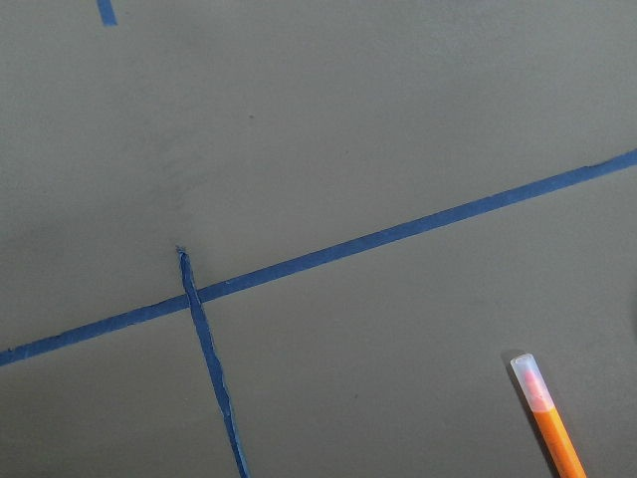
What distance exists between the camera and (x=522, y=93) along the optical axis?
0.330 metres

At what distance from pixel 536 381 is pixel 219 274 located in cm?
23.4

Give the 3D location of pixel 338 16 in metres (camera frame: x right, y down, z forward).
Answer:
(0.014, -0.163, 0.334)

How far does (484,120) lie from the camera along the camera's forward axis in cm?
33.0

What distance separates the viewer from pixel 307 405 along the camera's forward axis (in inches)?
12.75

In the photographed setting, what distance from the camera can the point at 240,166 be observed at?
33.1 cm

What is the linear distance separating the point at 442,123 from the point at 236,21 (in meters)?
0.166

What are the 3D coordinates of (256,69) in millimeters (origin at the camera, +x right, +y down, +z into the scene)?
(-45, -124, 334)

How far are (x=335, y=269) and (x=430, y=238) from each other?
70mm

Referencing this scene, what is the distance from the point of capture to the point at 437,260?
32.7cm

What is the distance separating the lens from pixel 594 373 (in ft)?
1.055

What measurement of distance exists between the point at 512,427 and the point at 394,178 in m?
0.192

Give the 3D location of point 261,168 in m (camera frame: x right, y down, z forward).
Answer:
(-0.041, -0.052, 0.331)

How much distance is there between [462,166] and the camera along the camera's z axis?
1.078 ft

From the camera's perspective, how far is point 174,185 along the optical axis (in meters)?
0.331

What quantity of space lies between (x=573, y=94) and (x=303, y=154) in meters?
0.198

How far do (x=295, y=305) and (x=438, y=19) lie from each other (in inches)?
9.03

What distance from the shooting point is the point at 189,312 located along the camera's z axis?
328 millimetres
